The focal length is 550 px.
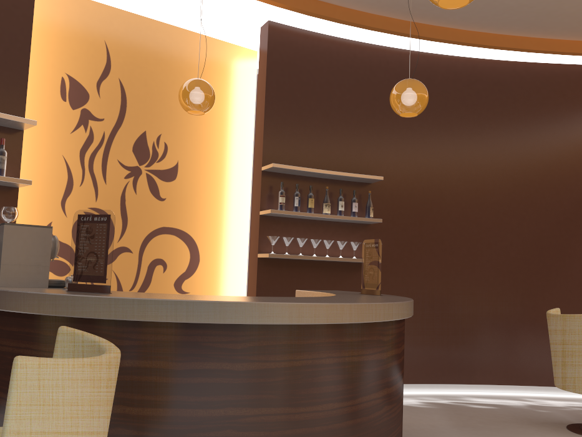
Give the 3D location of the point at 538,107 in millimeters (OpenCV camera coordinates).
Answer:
(2870, -1283, 6459)

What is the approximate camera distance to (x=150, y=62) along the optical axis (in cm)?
570

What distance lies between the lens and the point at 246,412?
98.6 inches

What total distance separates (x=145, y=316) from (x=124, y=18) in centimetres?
412

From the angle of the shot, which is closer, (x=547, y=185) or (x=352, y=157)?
(x=352, y=157)

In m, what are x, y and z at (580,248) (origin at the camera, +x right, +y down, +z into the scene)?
(3.28, 0.34, 6.31)

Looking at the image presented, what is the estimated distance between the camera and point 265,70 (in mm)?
5648

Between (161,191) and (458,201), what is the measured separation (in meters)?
3.27

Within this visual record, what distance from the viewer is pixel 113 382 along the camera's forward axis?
159cm

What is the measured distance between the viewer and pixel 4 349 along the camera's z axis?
2.67 metres

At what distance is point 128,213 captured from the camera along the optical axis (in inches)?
216

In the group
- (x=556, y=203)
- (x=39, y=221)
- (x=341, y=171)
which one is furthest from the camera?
(x=556, y=203)

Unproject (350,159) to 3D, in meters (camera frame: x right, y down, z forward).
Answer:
(0.64, -0.63, 5.96)

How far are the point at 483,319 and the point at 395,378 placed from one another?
3.33 meters

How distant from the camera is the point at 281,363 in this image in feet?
8.48

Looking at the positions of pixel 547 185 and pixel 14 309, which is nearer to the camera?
pixel 14 309

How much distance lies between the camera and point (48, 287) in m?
3.08

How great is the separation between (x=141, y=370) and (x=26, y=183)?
2.20 m

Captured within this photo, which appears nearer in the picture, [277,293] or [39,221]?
[39,221]

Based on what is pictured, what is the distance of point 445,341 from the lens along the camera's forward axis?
6.08m

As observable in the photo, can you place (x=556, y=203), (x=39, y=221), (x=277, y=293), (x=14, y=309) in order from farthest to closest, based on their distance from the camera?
(x=556, y=203) > (x=277, y=293) > (x=39, y=221) > (x=14, y=309)

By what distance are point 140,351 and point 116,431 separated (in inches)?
14.2

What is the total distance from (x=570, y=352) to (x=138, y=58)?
486cm
